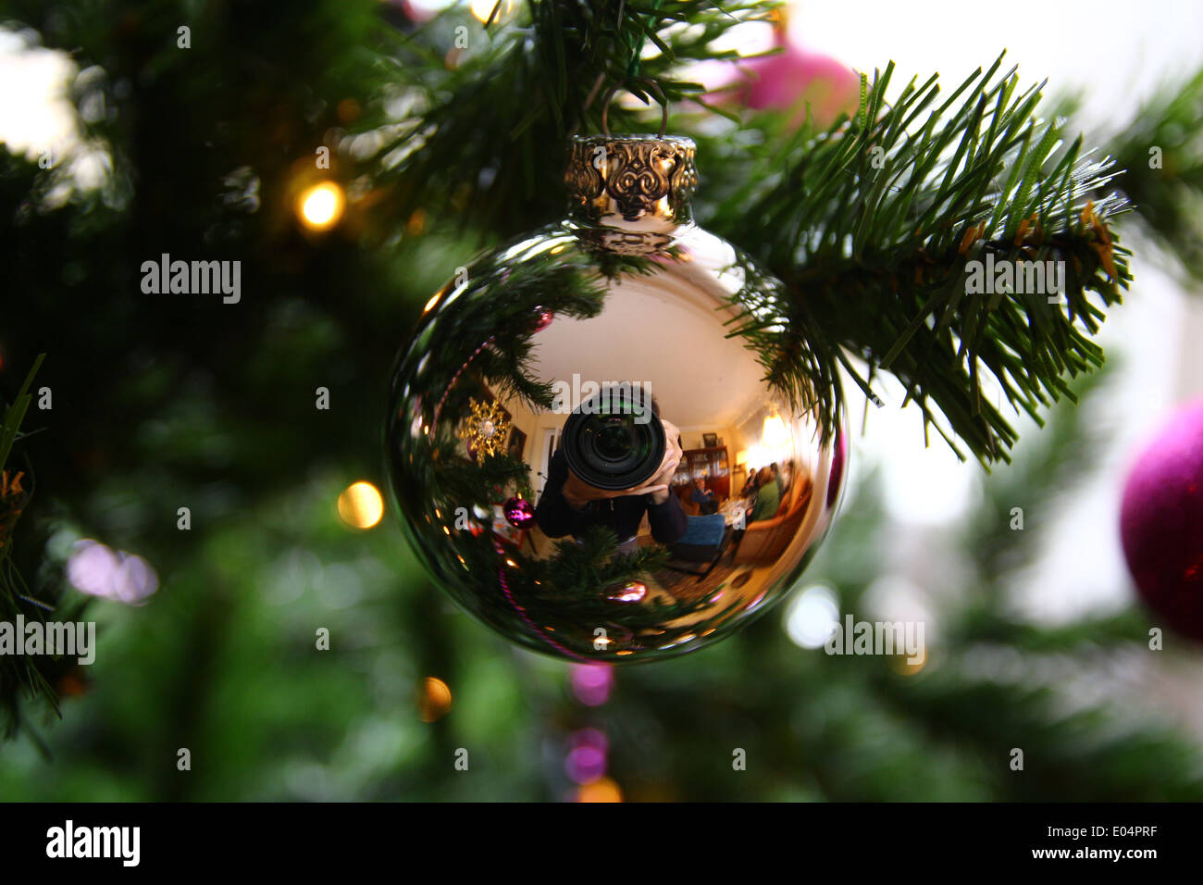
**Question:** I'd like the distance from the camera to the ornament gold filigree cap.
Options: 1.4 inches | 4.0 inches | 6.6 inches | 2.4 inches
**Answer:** 6.6 inches

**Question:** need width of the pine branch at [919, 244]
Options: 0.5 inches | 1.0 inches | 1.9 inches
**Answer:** 1.9 inches

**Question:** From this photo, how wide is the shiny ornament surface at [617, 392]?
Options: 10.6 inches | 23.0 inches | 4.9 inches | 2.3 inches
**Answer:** 2.3 inches

